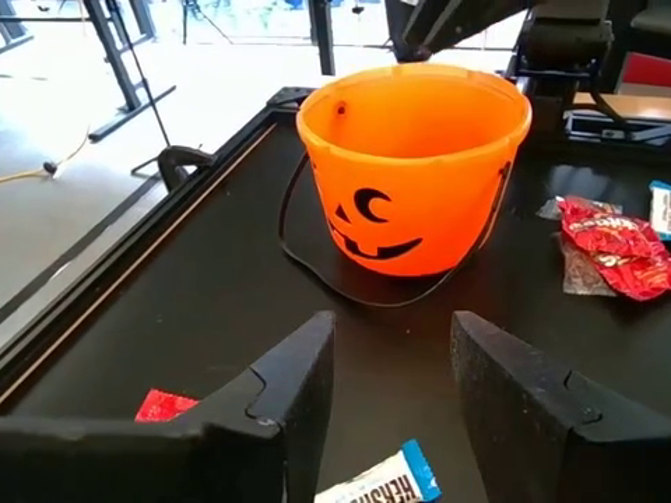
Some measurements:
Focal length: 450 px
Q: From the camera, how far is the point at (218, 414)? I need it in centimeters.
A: 6.1 centimeters
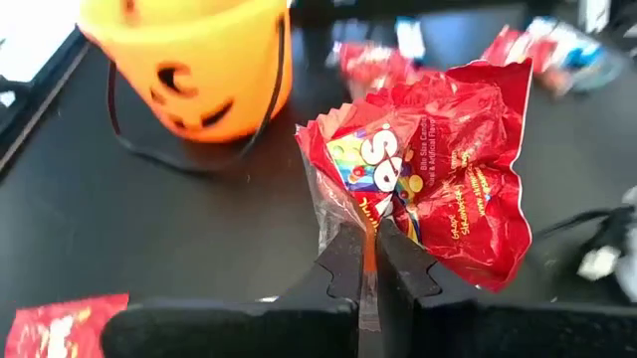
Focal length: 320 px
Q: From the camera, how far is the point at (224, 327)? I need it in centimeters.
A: 3.5 centimeters
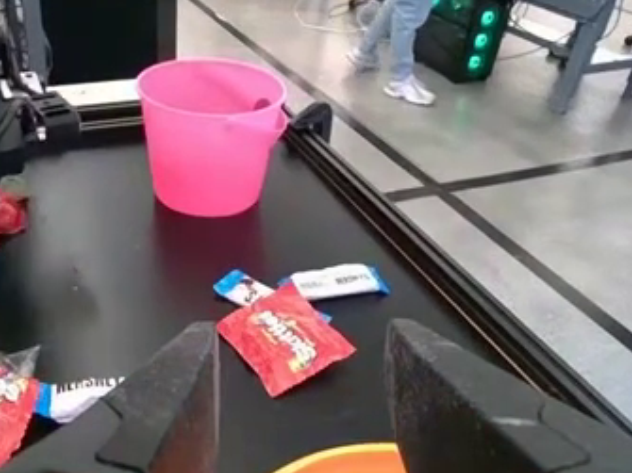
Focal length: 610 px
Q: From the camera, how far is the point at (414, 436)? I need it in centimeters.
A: 9.4 centimeters
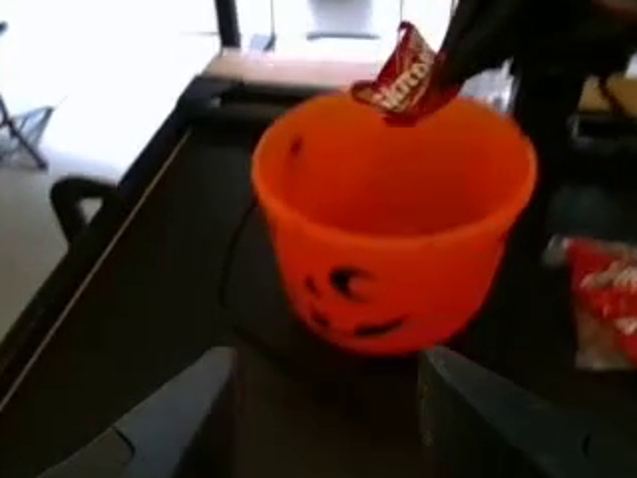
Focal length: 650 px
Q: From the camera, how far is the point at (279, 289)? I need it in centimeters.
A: 52.9 centimeters
